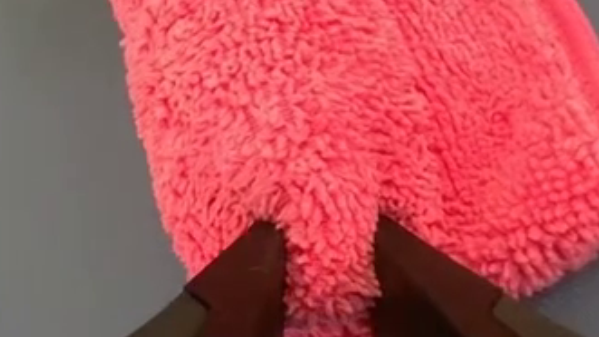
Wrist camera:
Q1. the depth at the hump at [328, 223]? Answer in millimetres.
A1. 101 millimetres

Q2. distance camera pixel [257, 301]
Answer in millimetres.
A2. 72 millimetres

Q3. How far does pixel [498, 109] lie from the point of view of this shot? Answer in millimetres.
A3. 135 millimetres

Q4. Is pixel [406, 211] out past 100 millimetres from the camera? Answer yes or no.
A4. yes

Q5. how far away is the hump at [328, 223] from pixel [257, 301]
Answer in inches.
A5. 1.2 inches

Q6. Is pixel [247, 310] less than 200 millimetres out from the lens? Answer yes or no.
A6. yes

